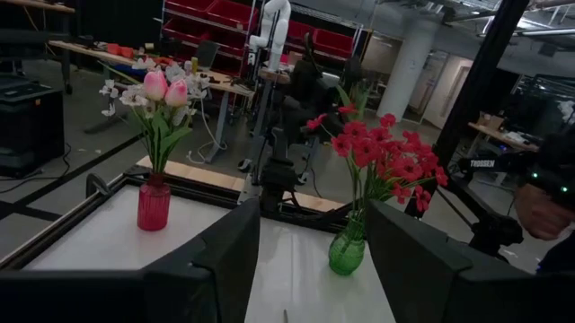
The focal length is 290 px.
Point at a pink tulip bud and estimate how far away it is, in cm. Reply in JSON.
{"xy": [154, 80], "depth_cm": 44.3}
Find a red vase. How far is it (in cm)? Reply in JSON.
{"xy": [154, 194], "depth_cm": 57.6}
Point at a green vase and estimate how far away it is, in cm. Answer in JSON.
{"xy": [348, 243], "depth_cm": 60.4}
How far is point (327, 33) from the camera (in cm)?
417.6
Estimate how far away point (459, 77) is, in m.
5.02
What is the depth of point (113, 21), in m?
3.51
